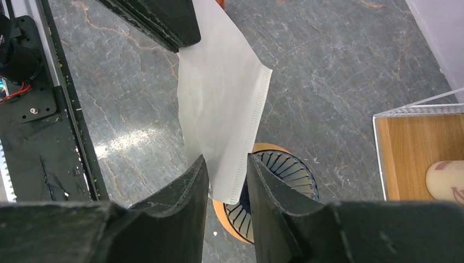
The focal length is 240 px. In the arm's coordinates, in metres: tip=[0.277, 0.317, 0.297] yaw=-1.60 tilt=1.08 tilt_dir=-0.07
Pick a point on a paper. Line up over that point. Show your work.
Paper: pixel (224, 76)
Where the gripper would land: (226, 161)
Error right in the picture ≈ -0.002 m
Error up in the picture ≈ 0.049 m
Picture right, in the arm's axes = (cos(yaw), sin(yaw)) = (cos(-1.60), sin(-1.60)) = (-0.029, -1.000)
Picture up, in the arm's axes = (-sin(yaw), cos(yaw)) = (1.000, -0.029)
Move = error right * picture right + error up * picture up = -0.002 * (-0.029, -1.000) + 0.049 * (1.000, -0.029) = (0.049, 0.001) m
Target = tip + move = (0.277, 0.317) + (0.049, 0.001) = (0.326, 0.318) m
Distance to move = sqrt(0.049^2 + 0.001^2) = 0.049 m
Lined up before the move (within 0.02 m)? 0.049 >= 0.02, so no
